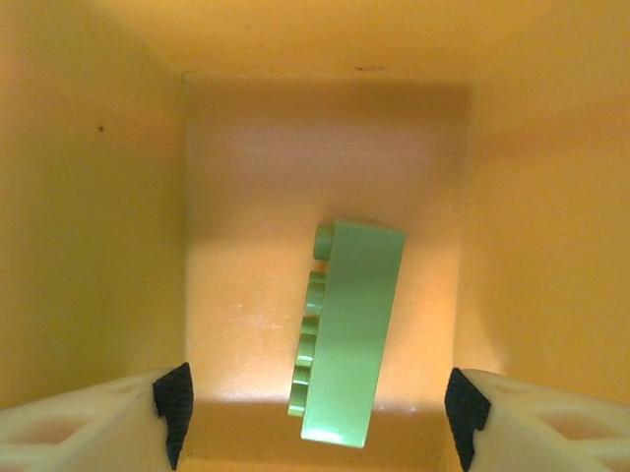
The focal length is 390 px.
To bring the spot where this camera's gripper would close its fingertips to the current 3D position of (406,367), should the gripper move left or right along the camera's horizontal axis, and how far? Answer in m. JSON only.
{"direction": "right", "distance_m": 0.033}

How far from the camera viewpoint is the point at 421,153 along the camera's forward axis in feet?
0.437

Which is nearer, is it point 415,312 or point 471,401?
point 471,401

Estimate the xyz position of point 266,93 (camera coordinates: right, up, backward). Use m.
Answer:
(-0.017, 0.051, -0.134)

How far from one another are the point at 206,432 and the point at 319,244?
74 millimetres

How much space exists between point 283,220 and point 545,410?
9.5 centimetres

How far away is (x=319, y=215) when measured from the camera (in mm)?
137

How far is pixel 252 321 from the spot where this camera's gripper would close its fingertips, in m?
0.057

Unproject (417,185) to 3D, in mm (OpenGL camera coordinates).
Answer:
(36, 19, -134)

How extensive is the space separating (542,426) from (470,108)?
4.07 inches

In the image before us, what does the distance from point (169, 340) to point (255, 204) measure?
5.7cm

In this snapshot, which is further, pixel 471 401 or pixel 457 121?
pixel 457 121

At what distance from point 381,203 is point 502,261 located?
1.70 inches

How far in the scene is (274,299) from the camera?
142 mm

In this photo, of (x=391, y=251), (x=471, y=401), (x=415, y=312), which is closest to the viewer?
(x=471, y=401)

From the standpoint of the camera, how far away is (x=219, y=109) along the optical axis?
0.136m

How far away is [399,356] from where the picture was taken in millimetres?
142

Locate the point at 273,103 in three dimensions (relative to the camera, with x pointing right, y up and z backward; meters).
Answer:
(-0.015, 0.048, -0.135)

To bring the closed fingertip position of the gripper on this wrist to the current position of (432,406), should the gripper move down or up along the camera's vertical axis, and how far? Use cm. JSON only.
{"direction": "down", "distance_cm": 2.7}

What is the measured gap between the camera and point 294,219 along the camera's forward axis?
0.138 meters

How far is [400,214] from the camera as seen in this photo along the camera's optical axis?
0.136m

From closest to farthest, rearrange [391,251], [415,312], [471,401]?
[471,401] → [391,251] → [415,312]

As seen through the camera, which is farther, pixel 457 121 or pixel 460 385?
pixel 457 121

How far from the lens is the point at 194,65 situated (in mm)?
129

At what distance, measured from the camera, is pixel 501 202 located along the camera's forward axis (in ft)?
0.398

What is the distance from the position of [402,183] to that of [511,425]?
0.086 m

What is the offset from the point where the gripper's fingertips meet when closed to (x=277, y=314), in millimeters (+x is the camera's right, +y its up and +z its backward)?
(-15, 8, -50)
